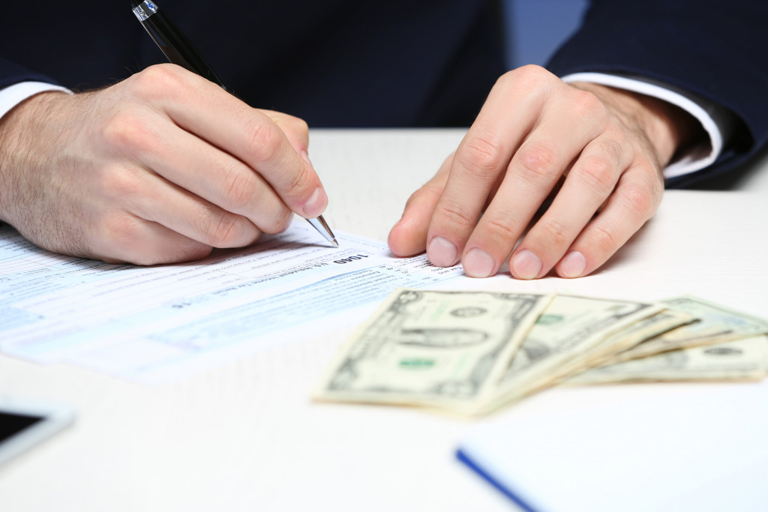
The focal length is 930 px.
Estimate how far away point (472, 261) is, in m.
0.45
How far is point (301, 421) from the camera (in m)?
0.32
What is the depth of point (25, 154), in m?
0.50
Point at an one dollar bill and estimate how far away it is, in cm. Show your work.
Location: (432, 348)
Edges: (319, 387), (551, 297)
Size in pixels = √((551 - 319)² + (387 - 297)²) = 249 px
Real size ≈ 9.5 cm
Distance from the camera = focal length · real size / size in pixels = 930 · 9.5 / 249 = 35.5 cm
